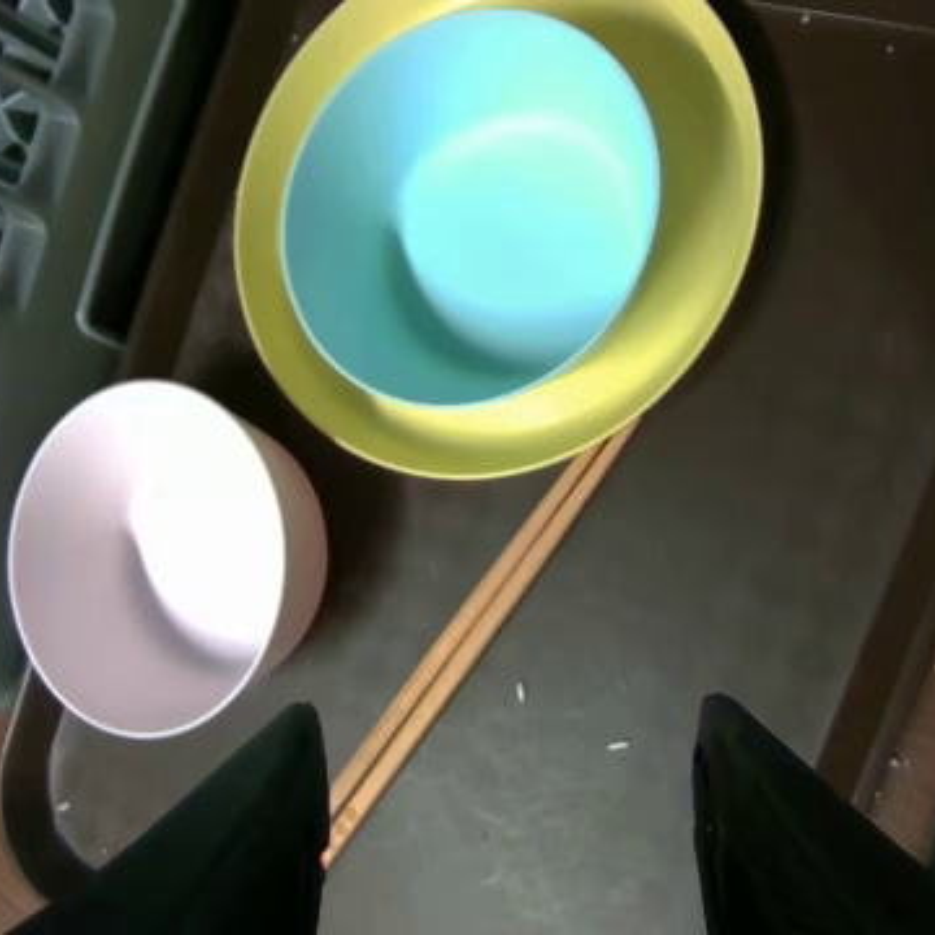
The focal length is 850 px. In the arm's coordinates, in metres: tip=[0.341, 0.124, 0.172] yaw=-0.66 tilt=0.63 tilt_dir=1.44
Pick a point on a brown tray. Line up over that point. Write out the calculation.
Brown tray: at (757, 562)
Spot straight below the gripper: (694, 631)
Offset right in the picture ≈ 0.018 m
Offset up in the picture ≈ 0.022 m
Picture right, in the arm's axes = (cos(yaw), sin(yaw)) = (cos(-0.66), sin(-0.66)) = (0.790, -0.613)
Picture up, in the arm's axes = (-sin(yaw), cos(yaw)) = (0.613, 0.790)
Move = offset right · picture right + offset up · picture up = 0.018 · (0.790, -0.613) + 0.022 · (0.613, 0.790) = (0.028, 0.006) m
New position = tip + move = (0.341, 0.124) + (0.028, 0.006) = (0.369, 0.130) m
Distance to move = √(0.028² + 0.006²) = 0.029 m
Lined up before moving (within 0.02 m)? 0.029 ≥ 0.02, so no
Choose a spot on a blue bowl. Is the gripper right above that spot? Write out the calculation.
Blue bowl: at (476, 190)
Spot straight below the gripper: (694, 631)
Offset right in the picture ≈ -0.072 m
Offset up in the picture ≈ 0.149 m
Picture right, in the arm's axes = (cos(yaw), sin(yaw)) = (cos(-0.66), sin(-0.66)) = (0.790, -0.613)
Picture up, in the arm's axes = (-sin(yaw), cos(yaw)) = (0.613, 0.790)
Move = offset right · picture right + offset up · picture up = -0.072 · (0.790, -0.613) + 0.149 · (0.613, 0.790) = (0.034, 0.162) m
New position = tip + move = (0.341, 0.124) + (0.034, 0.162) = (0.375, 0.286) m
Distance to move = √(0.034² + 0.162²) = 0.166 m
Lined up (within 0.02 m)? 0.166 ≥ 0.02, so no
